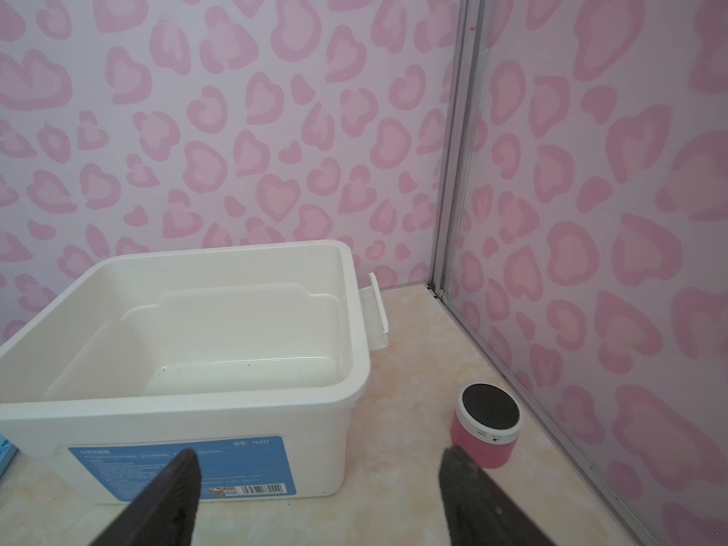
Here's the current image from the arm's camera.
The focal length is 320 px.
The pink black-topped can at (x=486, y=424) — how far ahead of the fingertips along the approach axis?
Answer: ~15.7 centimeters
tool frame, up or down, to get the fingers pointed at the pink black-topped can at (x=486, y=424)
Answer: down
